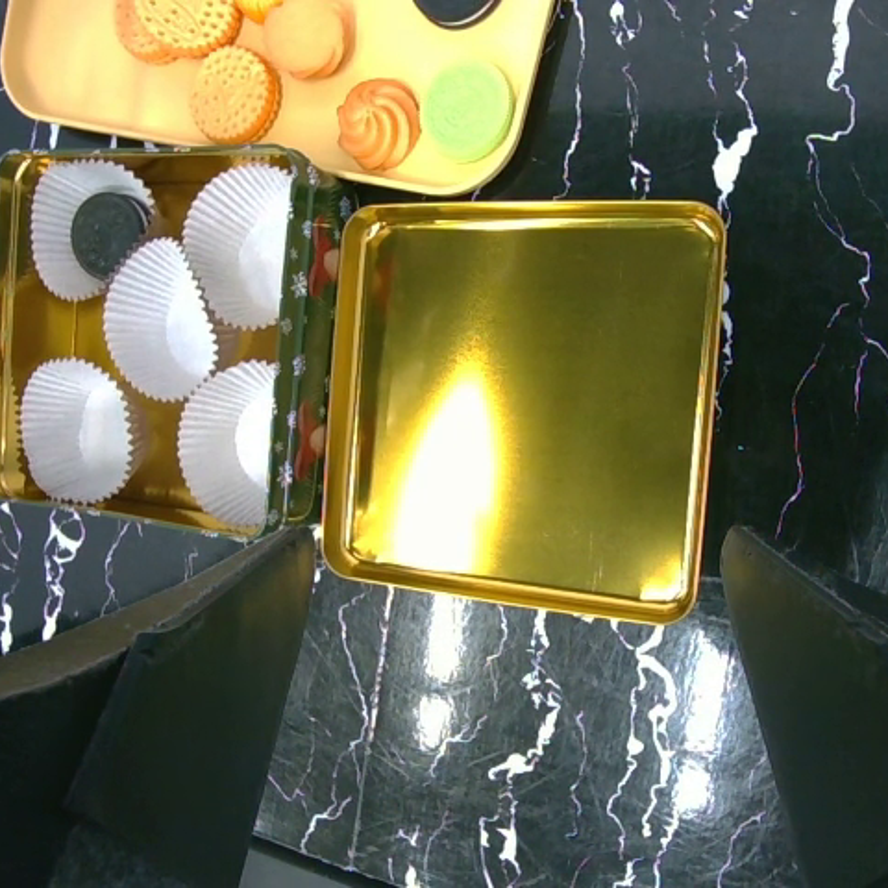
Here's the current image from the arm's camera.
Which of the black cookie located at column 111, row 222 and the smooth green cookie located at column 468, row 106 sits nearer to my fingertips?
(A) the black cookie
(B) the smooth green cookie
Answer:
(B)
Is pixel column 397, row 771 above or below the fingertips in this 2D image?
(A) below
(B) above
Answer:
(A)
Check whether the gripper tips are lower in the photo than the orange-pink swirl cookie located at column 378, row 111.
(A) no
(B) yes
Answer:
(B)
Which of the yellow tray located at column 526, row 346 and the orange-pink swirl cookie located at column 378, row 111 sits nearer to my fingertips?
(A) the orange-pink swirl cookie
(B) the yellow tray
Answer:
(B)
